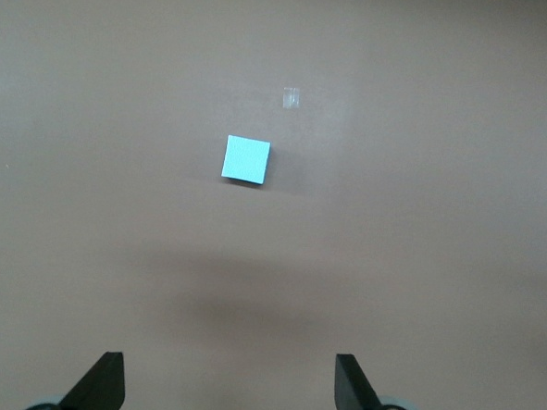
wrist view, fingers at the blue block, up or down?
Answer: To line up on the blue block, the camera view shows the gripper should go up.
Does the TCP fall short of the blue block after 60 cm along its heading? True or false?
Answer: false
